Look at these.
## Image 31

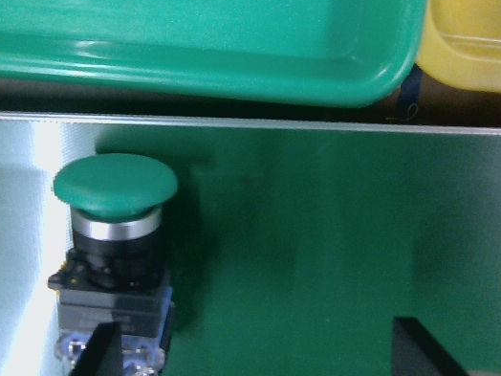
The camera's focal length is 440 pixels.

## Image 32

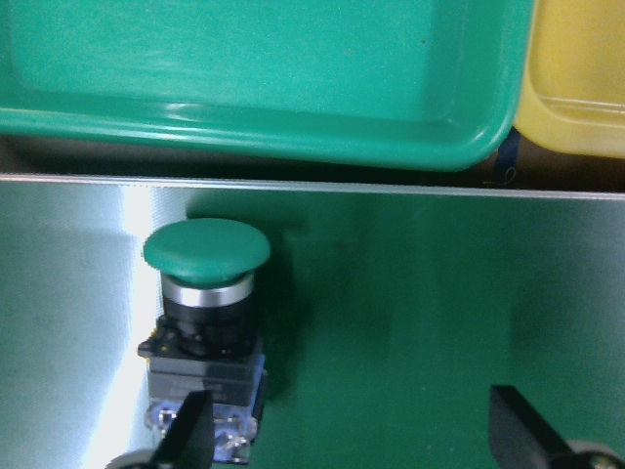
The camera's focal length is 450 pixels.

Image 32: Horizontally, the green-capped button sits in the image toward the left.
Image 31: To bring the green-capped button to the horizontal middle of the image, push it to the right.
